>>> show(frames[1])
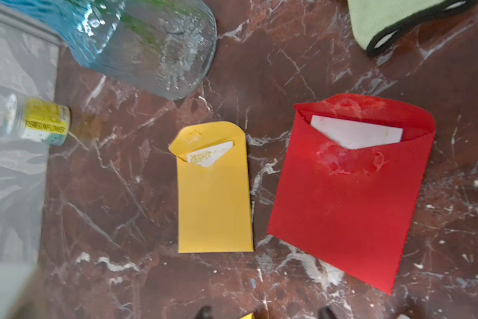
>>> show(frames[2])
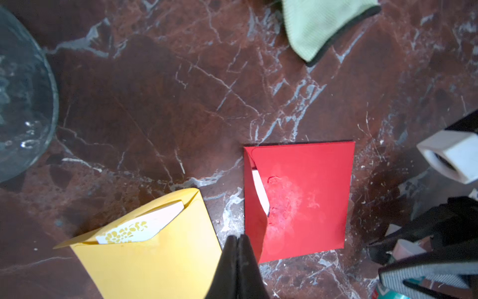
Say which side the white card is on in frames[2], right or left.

left

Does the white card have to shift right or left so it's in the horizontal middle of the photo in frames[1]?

left

